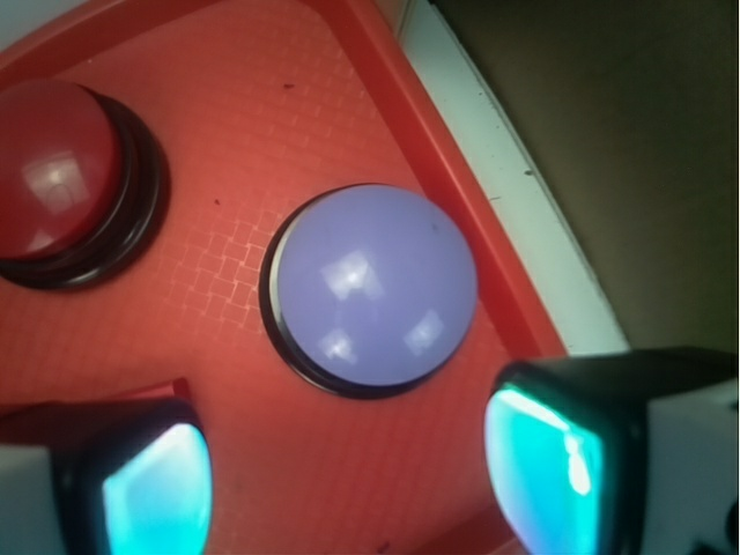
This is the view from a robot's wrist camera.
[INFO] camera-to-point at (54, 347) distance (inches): 6.0
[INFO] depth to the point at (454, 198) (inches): 6.6
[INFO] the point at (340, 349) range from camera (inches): 5.1
